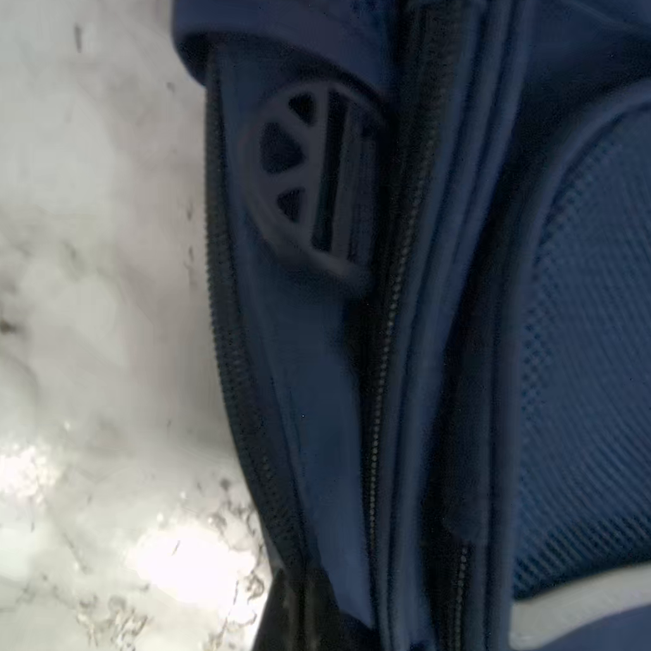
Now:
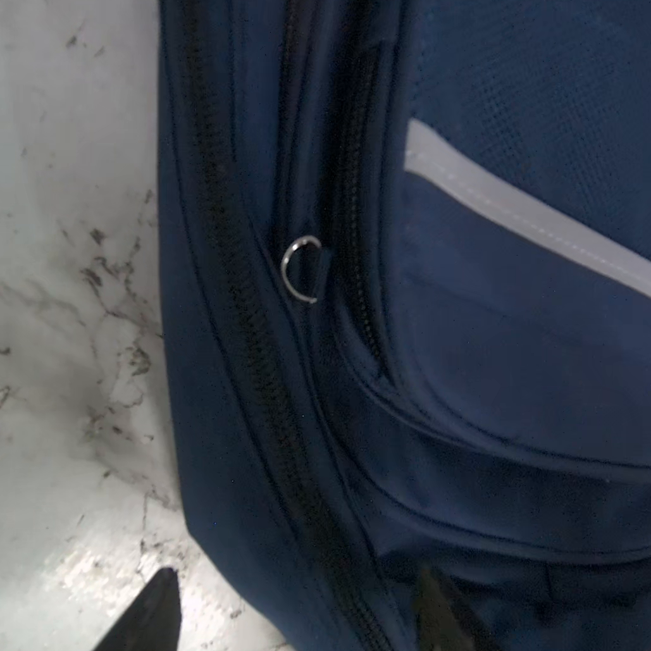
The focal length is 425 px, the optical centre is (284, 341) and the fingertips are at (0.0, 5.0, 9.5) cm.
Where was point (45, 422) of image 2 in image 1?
[173, 643]
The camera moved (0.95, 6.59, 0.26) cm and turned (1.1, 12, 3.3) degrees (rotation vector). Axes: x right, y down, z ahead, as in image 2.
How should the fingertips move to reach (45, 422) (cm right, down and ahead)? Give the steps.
Same point in image 1: (173, 643)
Lens distortion: small
With the camera's turn undone = (173, 643) rotated by (-1.1, -12, -3.3) degrees = (89, 689)
Parallax in y = 689 - 422 = 267 px
Pixels from centre = 689 - 341 = 348 px
Depth = (focal length × move down - pixels from centre × move ahead) / parallax = (425 × 6.59 - 348 × 0.26) / 267 = (2800.75 - 90.48) / 267 = 2710.27 / 267 = 10.2 cm
Right of the camera = (x - centre x) × depth / focal length = (45 - 284) × 10.2 / 425 = -5.7 cm
Down from the camera = (y - centre y) × depth / focal length = (422 - 341) × 10.2 / 425 = 1.9 cm
Offset = (right, down, depth) - fingertips = (-5.7, 1.9, 10.2) - (0.0, 5.0, 9.5) = (-5.7, -3.1, 0.7) cm
Between the fingers? no
